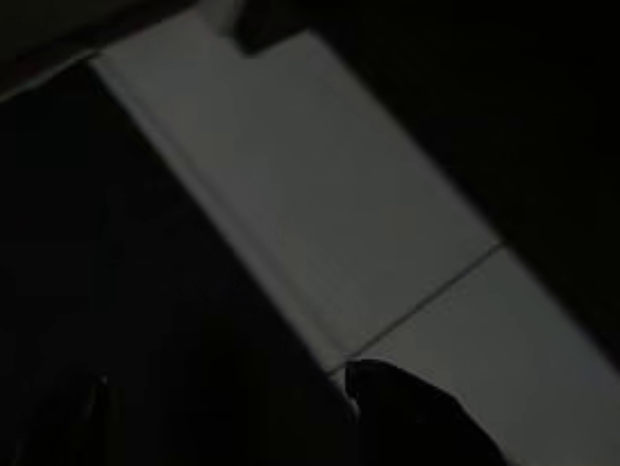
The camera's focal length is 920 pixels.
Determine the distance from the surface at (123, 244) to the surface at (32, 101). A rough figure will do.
about 182 millimeters

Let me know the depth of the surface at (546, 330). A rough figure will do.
about 956 millimeters

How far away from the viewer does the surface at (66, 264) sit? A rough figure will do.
about 822 millimeters

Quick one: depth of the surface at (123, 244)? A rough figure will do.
about 852 millimeters

